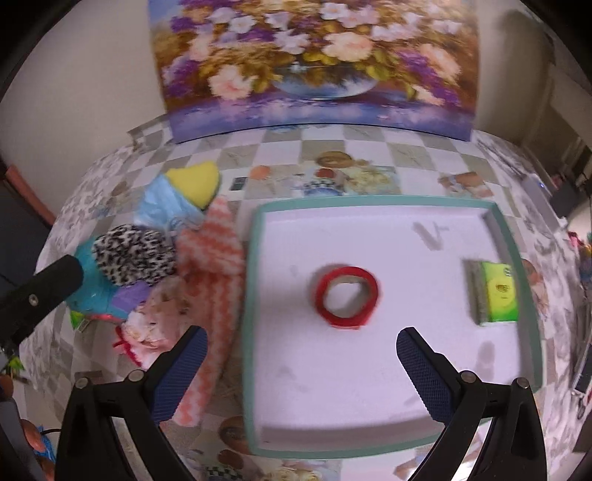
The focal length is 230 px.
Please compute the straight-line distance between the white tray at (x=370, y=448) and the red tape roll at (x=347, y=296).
14.1 cm or so.
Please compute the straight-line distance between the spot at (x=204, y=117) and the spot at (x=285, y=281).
35.3 cm or so.
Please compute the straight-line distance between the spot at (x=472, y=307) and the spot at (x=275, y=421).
21.6 cm or so.
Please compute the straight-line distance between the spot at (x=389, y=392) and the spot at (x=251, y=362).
11.9 cm or so.
